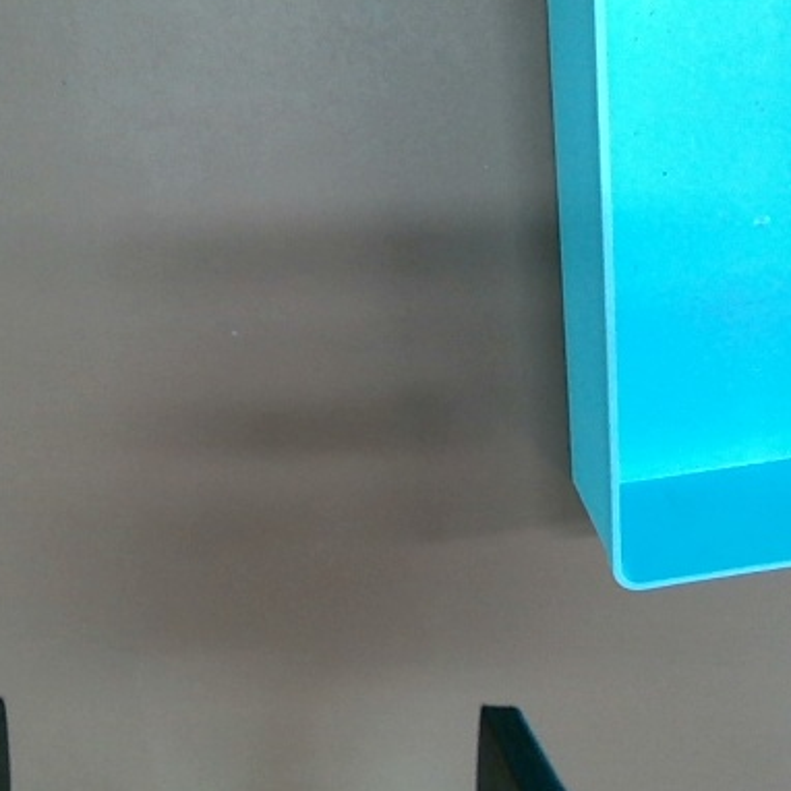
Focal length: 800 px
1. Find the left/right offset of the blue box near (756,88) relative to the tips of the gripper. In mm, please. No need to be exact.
257 to the right
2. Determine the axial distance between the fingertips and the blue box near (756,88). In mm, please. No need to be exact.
287
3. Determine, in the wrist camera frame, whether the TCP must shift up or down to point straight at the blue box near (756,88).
up
